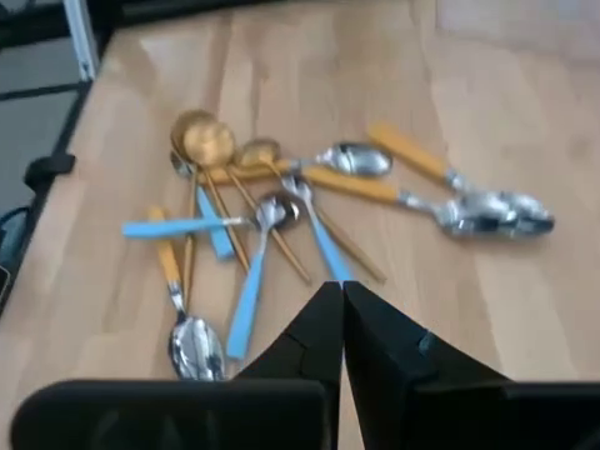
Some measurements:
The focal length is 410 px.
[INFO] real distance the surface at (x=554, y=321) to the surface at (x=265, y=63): 40.8 cm
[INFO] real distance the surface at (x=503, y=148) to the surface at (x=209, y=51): 37.9 cm
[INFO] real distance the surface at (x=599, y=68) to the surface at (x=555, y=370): 31.8 cm
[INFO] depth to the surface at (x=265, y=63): 49.6 cm
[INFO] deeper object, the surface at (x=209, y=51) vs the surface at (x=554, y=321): the surface at (x=209, y=51)
